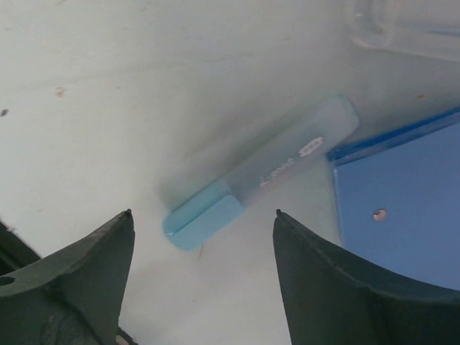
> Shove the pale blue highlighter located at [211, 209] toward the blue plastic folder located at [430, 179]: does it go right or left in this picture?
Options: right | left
right
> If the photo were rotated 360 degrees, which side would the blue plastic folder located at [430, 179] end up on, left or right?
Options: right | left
right
